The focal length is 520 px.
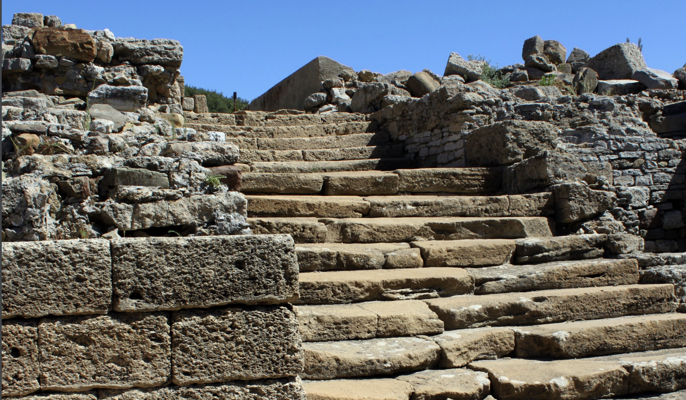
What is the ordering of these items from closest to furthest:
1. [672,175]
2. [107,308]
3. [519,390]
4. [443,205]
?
[107,308]
[519,390]
[443,205]
[672,175]

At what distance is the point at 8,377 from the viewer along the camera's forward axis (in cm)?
225

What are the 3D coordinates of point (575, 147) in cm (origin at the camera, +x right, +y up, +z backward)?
(288, 66, -640)

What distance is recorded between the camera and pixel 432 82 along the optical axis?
9.32 metres

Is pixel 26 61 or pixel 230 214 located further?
pixel 26 61

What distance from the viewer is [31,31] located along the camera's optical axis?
227 inches

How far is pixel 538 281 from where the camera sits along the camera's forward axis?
4246mm

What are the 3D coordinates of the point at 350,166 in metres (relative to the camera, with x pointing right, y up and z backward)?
(0.10, 0.43, -6.69)

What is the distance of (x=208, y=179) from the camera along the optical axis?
158 inches

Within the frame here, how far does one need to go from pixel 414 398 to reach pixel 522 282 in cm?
173

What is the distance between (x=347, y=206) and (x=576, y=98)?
3.95m

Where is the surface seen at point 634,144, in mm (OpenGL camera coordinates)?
(3731, 705, -6605)

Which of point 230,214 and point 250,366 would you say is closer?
point 250,366

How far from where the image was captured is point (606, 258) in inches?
190

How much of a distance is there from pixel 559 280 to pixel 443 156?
3061mm

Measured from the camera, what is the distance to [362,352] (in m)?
3.21

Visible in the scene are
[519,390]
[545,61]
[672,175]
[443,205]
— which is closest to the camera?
[519,390]

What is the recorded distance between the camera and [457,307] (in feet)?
12.1

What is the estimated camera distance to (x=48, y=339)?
2.29 metres

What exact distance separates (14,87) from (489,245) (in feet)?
17.5

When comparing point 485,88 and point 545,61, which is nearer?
point 485,88

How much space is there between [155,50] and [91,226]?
3.74 m

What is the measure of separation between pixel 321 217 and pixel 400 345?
6.56 ft
